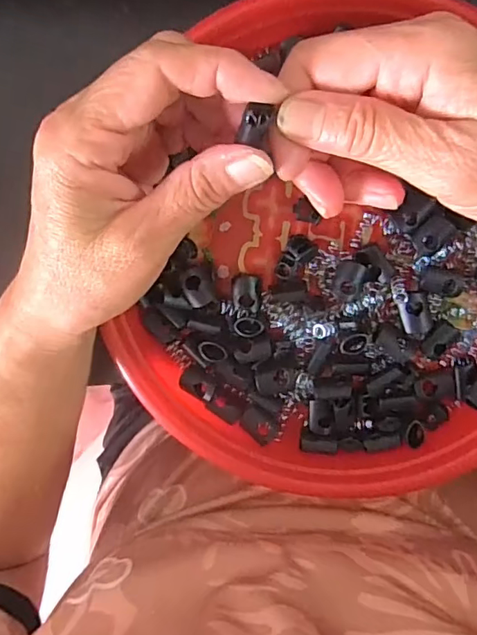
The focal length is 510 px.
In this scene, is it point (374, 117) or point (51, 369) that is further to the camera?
point (51, 369)

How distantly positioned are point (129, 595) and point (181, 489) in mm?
84

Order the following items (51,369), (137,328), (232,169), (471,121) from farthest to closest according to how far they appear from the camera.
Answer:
(137,328) > (51,369) > (232,169) > (471,121)

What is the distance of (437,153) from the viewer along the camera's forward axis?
5.81 inches

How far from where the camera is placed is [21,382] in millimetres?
235

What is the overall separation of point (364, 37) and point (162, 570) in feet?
0.815

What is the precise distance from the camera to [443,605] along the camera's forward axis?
0.238 metres

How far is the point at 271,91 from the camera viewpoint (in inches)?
6.28

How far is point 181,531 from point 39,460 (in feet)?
0.275

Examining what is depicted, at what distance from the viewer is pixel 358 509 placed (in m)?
0.291

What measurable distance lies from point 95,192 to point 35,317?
61 mm

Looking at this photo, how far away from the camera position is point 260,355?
0.268 metres

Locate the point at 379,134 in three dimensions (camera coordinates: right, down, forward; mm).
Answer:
(44, -58, 154)

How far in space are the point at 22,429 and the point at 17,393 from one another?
1.15 inches

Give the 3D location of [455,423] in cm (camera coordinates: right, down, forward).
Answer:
(10.9, 5.2, 26.1)

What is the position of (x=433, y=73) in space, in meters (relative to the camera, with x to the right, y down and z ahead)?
(0.058, -0.073, 0.144)

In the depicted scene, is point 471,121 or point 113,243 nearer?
point 471,121

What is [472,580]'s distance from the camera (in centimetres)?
24.5

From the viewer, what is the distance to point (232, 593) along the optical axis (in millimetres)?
240

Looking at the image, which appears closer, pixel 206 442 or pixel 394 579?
pixel 394 579

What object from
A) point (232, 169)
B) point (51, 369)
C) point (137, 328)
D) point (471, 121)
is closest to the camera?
point (471, 121)

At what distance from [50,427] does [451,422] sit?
0.664ft

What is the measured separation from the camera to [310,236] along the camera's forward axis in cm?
26.0
